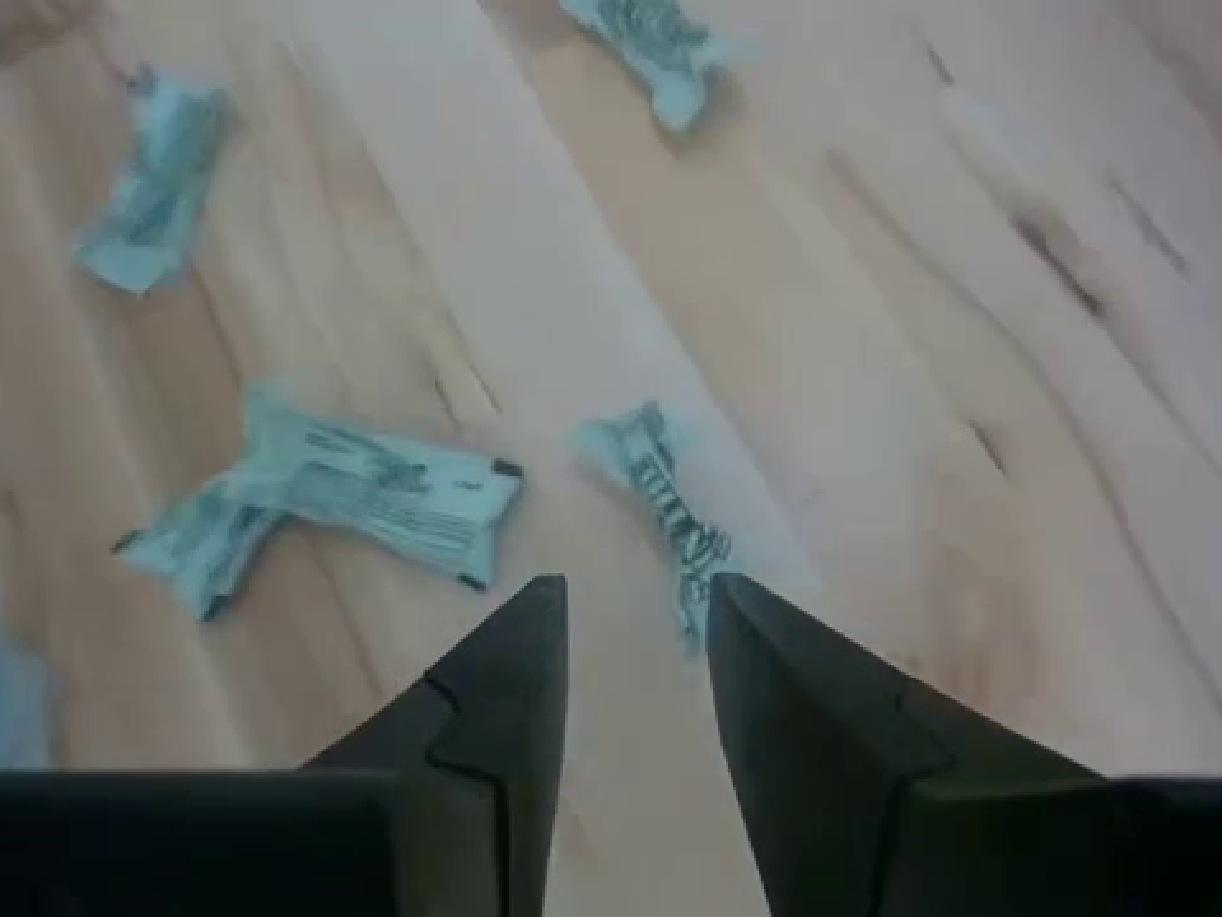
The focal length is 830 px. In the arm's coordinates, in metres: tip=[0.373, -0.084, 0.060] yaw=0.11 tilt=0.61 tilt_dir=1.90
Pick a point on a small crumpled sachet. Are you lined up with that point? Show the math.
Small crumpled sachet: at (663, 485)
Where the gripper would land, going straight down: (662, 626)
Offset right in the picture ~ 0.002 m
Offset up in the picture ~ 0.026 m
Picture right, in the arm's axes = (cos(yaw), sin(yaw)) = (cos(0.11), sin(0.11)) = (0.994, 0.110)
Picture up, in the arm's axes = (-sin(yaw), cos(yaw)) = (-0.110, 0.994)
Move = offset right * picture right + offset up * picture up = 0.002 * (0.994, 0.110) + 0.026 * (-0.110, 0.994) = (-0.001, 0.026) m
New position = tip + move = (0.373, -0.084) + (-0.001, 0.026) = (0.372, -0.058) m
Length of the move = sqrt((-0.001)**2 + 0.026**2) = 0.026 m
Lined up (within 0.02 m)? 0.026 >= 0.02, so no
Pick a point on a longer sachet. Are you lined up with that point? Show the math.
Longer sachet: at (316, 497)
Where the gripper would land, going straight down: (662, 626)
Offset right in the picture ~ -0.073 m
Offset up in the picture ~ 0.026 m
Picture right, in the arm's axes = (cos(yaw), sin(yaw)) = (cos(0.11), sin(0.11)) = (0.994, 0.110)
Picture up, in the arm's axes = (-sin(yaw), cos(yaw)) = (-0.110, 0.994)
Move = offset right * picture right + offset up * picture up = -0.073 * (0.994, 0.110) + 0.026 * (-0.110, 0.994) = (-0.075, 0.018) m
New position = tip + move = (0.373, -0.084) + (-0.075, 0.018) = (0.298, -0.066) m
Length of the move = sqrt((-0.075)**2 + 0.018**2) = 0.077 m
Lined up (within 0.02 m)? 0.077 >= 0.02, so no
